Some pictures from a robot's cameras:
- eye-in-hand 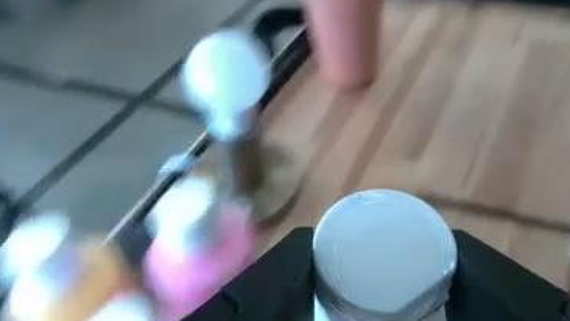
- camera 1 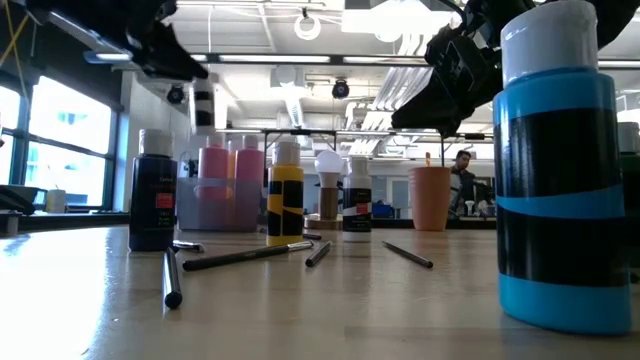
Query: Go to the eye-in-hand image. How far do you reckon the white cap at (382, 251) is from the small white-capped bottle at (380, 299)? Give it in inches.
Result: 0.4 inches
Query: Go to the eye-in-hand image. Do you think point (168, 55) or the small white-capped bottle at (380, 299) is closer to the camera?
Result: the small white-capped bottle at (380, 299)
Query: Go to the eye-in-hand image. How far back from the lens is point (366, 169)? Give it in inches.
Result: 18.0 inches
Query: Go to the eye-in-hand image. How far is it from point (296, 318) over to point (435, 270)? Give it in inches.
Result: 1.1 inches
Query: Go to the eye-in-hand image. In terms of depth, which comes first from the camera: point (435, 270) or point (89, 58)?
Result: point (435, 270)
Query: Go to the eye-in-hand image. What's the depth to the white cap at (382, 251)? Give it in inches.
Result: 3.6 inches
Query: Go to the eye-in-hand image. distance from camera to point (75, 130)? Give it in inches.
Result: 85.1 inches
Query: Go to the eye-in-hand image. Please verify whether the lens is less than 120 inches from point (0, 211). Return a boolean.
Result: true
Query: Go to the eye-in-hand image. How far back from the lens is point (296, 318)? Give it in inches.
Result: 3.1 inches
